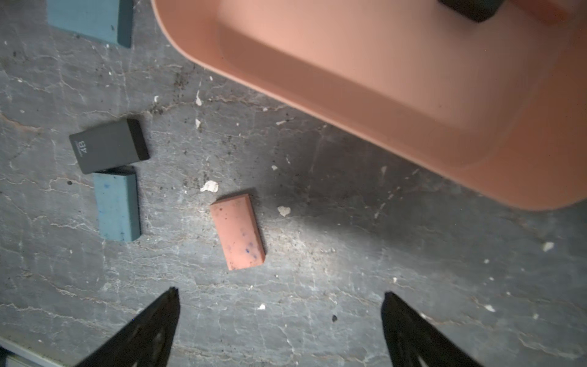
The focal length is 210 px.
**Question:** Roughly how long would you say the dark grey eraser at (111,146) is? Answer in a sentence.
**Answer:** The longest visible dimension of the dark grey eraser at (111,146) is 0.05 meters.

